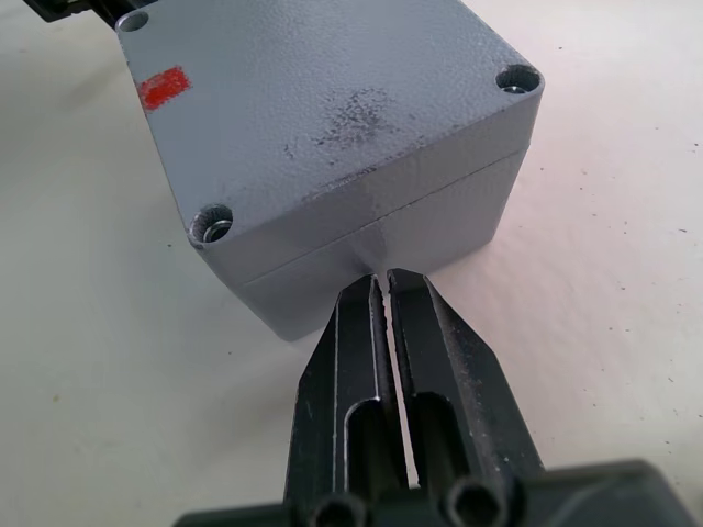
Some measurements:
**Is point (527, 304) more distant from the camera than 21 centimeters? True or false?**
false

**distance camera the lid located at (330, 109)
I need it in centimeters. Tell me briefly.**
In this image, the depth of the lid located at (330, 109) is roughly 7.7 centimeters.

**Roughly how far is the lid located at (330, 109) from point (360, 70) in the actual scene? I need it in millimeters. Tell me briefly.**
The estimated distance from point (360, 70) to the lid located at (330, 109) is 11 millimeters.

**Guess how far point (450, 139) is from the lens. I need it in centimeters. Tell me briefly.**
Point (450, 139) has a depth from the camera of 7.3 centimeters.

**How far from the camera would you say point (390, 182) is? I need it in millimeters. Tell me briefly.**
Along the camera's viewing axis, point (390, 182) is 75 millimeters out.

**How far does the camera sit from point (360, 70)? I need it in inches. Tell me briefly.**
Seen from the camera, point (360, 70) lies at a depth of 3.2 inches.

